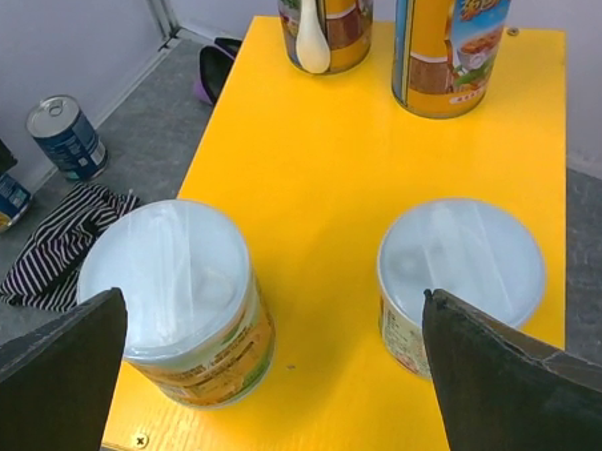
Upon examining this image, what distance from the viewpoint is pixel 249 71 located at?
1.317 feet

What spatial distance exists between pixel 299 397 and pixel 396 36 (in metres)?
0.220

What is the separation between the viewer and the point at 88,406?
11.5 cm

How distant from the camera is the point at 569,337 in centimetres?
61.2

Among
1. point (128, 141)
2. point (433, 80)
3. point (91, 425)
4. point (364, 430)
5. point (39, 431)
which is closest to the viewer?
point (39, 431)

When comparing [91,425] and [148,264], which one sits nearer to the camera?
[91,425]

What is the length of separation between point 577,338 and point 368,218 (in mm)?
426

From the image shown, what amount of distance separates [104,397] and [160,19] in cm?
101.0

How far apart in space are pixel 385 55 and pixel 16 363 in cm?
35.9

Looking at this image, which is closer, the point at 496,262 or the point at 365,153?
the point at 496,262

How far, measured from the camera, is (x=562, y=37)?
1.256 ft

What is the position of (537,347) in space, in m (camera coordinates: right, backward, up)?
(0.046, -0.101, -0.024)

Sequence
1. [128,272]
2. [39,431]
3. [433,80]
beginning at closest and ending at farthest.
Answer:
[39,431], [128,272], [433,80]

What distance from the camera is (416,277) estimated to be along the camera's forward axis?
0.220m

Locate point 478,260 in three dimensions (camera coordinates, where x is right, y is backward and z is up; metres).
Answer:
(0.074, -0.220, -0.015)

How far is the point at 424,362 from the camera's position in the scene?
239 mm

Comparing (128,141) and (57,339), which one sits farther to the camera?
(128,141)

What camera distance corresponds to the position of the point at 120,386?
27.8 cm

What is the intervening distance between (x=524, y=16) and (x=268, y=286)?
1.648ft

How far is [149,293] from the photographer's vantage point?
0.208m

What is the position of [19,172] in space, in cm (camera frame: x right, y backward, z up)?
(-48.8, -88.0, 9.2)

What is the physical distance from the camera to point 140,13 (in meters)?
0.976

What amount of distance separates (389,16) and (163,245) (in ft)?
1.980
